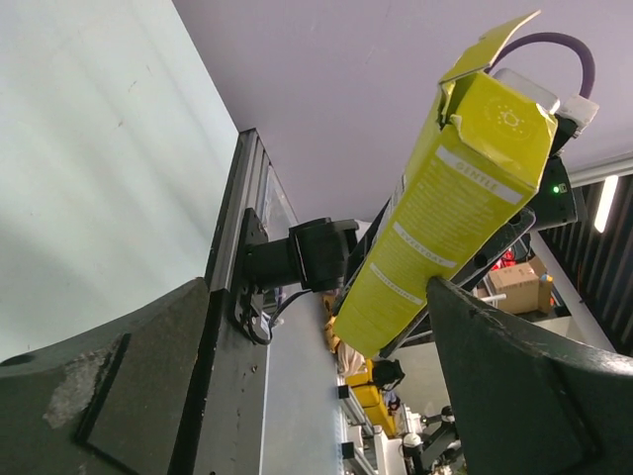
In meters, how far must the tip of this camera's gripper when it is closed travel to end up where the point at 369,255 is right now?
0.034

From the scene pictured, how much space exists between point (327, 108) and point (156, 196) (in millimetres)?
426

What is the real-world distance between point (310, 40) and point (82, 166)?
456 mm

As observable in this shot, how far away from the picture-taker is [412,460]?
1.004 metres

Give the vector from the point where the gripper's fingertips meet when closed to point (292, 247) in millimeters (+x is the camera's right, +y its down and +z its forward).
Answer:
(-32, -9, 330)

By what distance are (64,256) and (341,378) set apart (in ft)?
2.576

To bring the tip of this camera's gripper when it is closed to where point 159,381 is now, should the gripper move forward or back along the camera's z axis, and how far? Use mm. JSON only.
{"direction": "back", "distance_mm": 44}

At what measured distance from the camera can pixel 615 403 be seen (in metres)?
0.055

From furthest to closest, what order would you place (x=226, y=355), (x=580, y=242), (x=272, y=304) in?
(x=580, y=242) → (x=272, y=304) → (x=226, y=355)

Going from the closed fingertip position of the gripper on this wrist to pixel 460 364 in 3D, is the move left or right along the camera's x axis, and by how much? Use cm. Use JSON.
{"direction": "right", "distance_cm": 4.3}

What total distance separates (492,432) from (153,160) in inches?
14.43

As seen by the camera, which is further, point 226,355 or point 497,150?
point 226,355

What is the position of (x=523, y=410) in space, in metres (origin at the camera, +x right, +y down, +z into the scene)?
(0.042, 0.035, 0.079)

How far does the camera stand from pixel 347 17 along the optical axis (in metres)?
0.592

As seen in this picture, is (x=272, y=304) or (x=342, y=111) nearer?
(x=272, y=304)

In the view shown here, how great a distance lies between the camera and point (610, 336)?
3581mm

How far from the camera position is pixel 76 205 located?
26.5 centimetres

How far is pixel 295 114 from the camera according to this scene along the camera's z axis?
0.706 metres

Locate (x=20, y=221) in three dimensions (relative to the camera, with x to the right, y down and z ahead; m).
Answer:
(-0.174, -0.011, 0.222)

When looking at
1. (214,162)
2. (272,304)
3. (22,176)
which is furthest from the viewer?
(272,304)

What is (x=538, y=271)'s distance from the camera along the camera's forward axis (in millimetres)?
3731

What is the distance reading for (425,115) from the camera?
27.90 inches

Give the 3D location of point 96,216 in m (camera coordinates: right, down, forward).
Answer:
(-0.164, -0.018, 0.281)

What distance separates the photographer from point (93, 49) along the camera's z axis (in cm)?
32.3

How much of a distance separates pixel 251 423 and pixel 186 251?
0.663 feet
